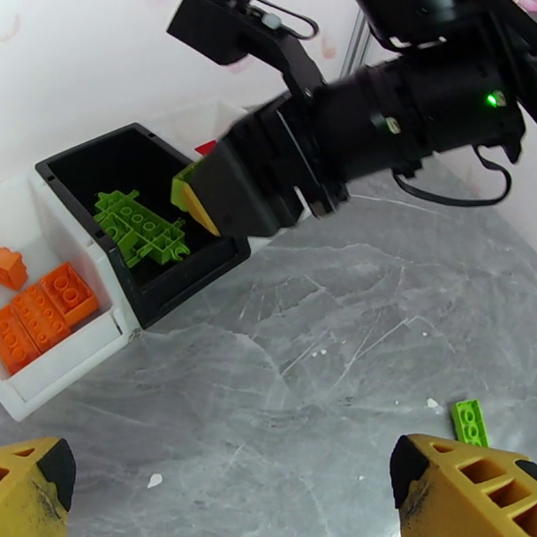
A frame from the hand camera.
<question>Suppose someone pokes the green lego seen at <467, 416> so it slides left in the picture; does it go toward the centre or away from the centre of the frame?</question>
<answer>toward the centre</answer>
<question>With respect to the orange lego seen at <1, 263>, does a leftward slide of the gripper in the camera image move it toward it or away from it?</question>
<answer>toward it</answer>
<question>If the green lego seen at <467, 416> is to end up where the orange lego seen at <1, 263> is now, must it go left or right in the camera view?</question>
<answer>left</answer>
<question>To drag the orange brick seen at <70, 293> toward the middle of the image, which side of it do you hold, left or right?</question>
<answer>right</answer>
<question>Sweeping a ruler's edge top-to-bottom across the picture, which object does it meet first, the green lego seen at <467, 416> or the orange brick seen at <70, 293>?</question>
<answer>the orange brick</answer>
